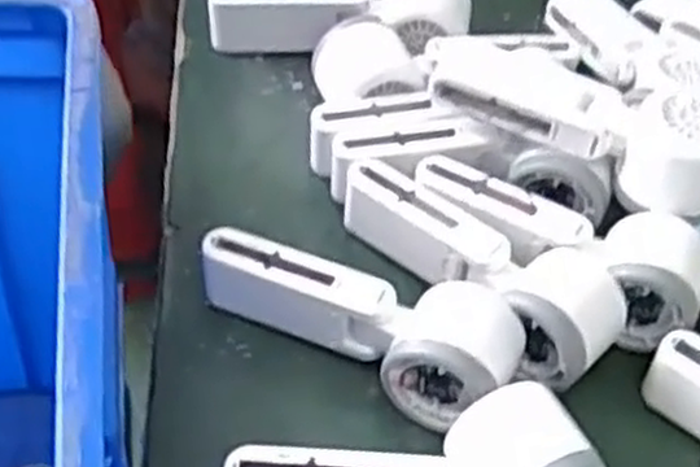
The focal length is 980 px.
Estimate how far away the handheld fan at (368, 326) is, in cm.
50.4
